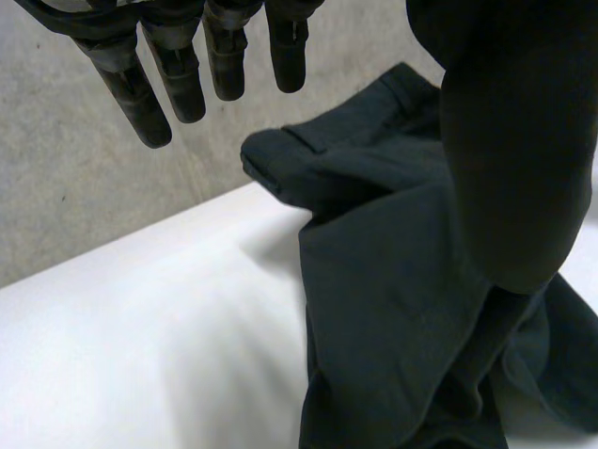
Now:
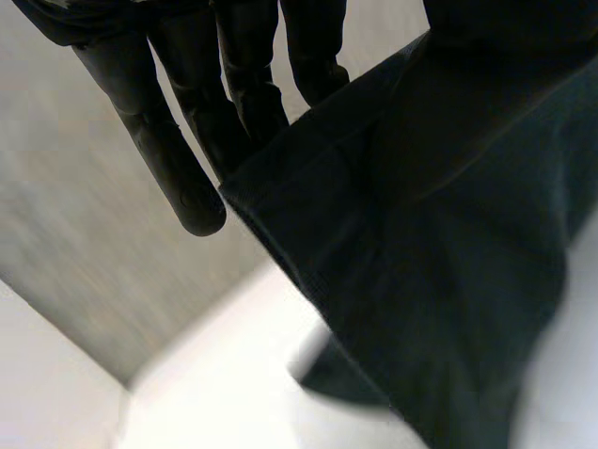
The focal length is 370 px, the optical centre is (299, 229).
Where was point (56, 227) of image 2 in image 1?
out of view
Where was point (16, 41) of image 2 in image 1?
out of view
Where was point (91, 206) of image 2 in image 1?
out of view
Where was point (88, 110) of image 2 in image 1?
out of view
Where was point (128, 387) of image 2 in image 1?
out of view
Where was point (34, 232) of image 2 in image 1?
out of view
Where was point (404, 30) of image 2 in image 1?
[331, 40]
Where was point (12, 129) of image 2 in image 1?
out of view
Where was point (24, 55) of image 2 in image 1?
out of view
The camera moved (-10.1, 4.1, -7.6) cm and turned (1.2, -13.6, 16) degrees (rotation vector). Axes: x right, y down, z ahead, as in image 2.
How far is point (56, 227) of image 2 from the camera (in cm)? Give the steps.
Match in image 1: out of view, so can't triangulate
Depth by eye ≈ 65.8 cm
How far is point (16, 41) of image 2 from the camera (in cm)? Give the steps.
Match in image 1: out of view, so can't triangulate
Depth by eye ≈ 60.0 cm
